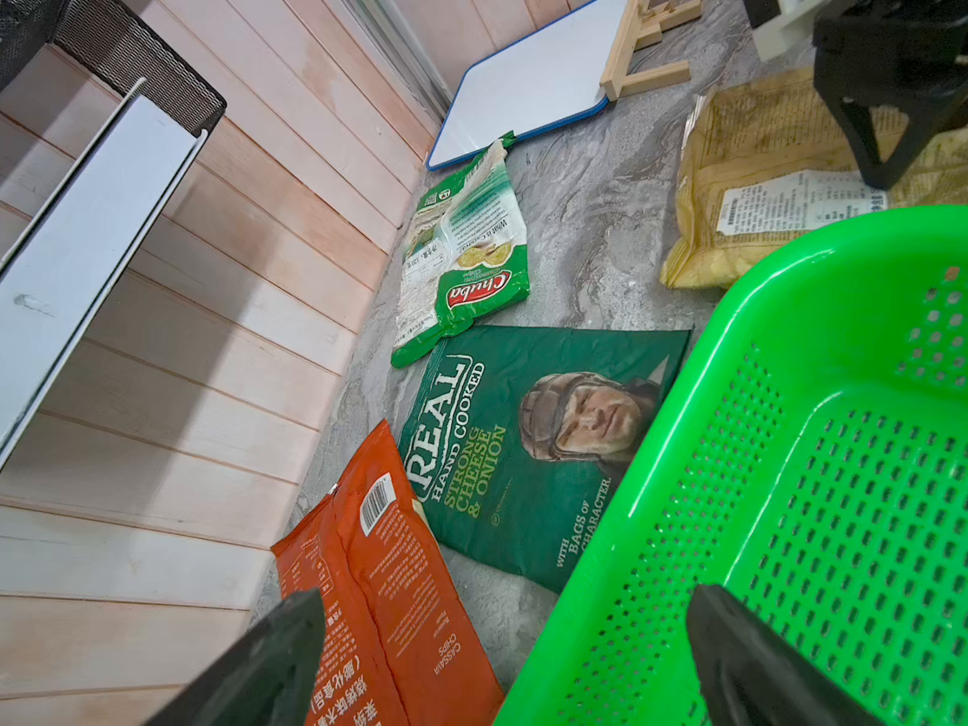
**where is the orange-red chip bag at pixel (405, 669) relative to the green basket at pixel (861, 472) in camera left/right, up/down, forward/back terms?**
Left by 26.1 cm, down by 15.7 cm, forward by 8.9 cm.

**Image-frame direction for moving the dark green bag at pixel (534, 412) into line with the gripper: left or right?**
Left.

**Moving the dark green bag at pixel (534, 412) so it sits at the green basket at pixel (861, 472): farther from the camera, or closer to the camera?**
Closer.

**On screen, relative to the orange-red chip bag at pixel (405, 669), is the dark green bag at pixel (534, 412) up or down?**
Up.

